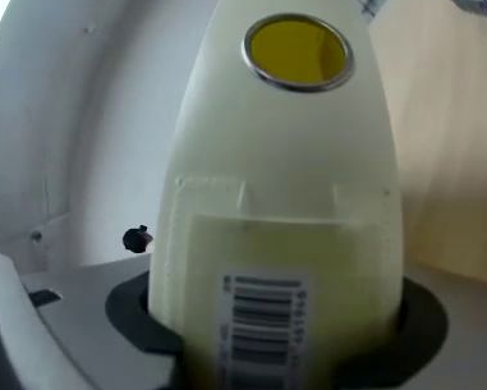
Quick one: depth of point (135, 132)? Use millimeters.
It's roughly 2067 mm from the lens.

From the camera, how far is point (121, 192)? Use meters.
2.379 m, roughly.

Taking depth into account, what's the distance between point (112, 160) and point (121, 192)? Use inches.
Just about 16.7 in.

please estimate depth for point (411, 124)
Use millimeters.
248 mm or so.

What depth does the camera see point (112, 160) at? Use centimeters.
I'd say 225.5 cm.

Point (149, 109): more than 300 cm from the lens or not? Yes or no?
no

